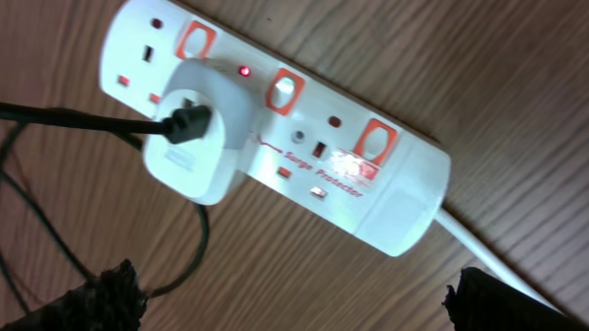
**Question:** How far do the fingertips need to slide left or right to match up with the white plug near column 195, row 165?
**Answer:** left by 5 cm

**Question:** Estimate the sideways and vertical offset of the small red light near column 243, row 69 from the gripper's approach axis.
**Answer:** left by 3 cm, up by 5 cm

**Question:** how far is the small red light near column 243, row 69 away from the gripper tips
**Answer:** 12 cm

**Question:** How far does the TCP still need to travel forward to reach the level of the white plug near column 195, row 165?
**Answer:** 6 cm

